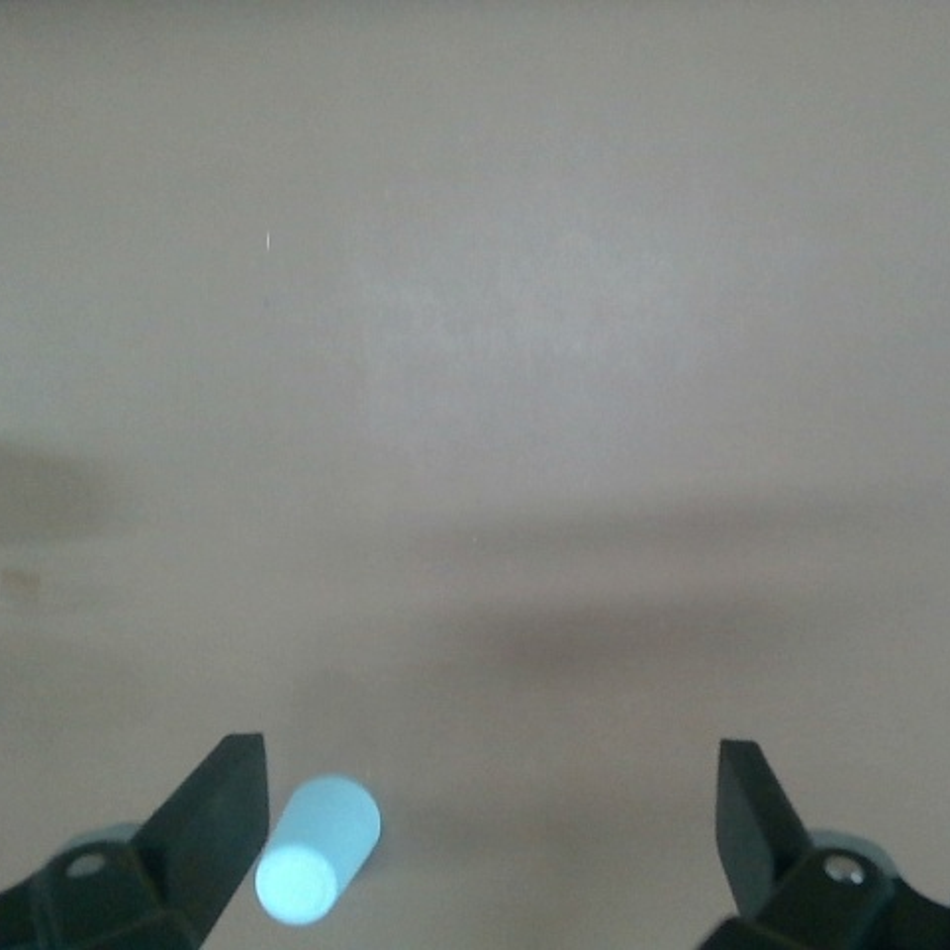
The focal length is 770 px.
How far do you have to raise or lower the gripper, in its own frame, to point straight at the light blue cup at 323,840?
9.3 inches down.
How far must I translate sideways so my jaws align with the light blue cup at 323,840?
5.7 inches to the left.
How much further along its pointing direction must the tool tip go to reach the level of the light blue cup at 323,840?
Around 13.6 inches.
